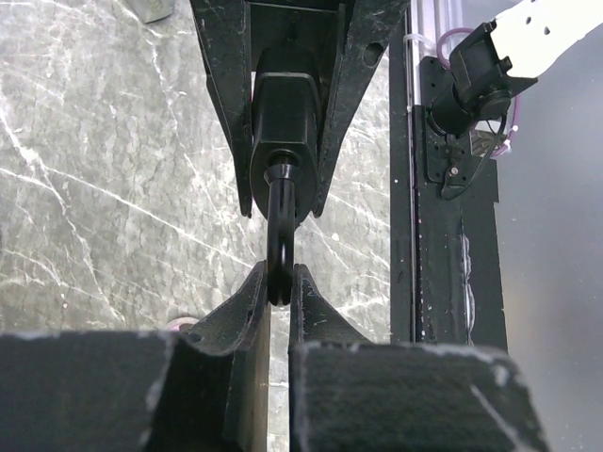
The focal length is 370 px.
Q: How far is the surface at (277, 246) from me, looking through this camera? In cm, please. Format: JSON
A: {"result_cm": 13.2}
Q: Depth estimate for the surface at (218, 197), please. In cm, please. Format: JSON
A: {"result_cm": 43.9}
Q: Which is more close to camera, the surface at (86, 142) or the surface at (285, 77)? Format: JSON
A: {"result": "surface at (285, 77)"}
Q: Calculate the distance from the surface at (270, 282) to the surface at (546, 104). In cm, please. Format: JSON
A: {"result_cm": 64.8}
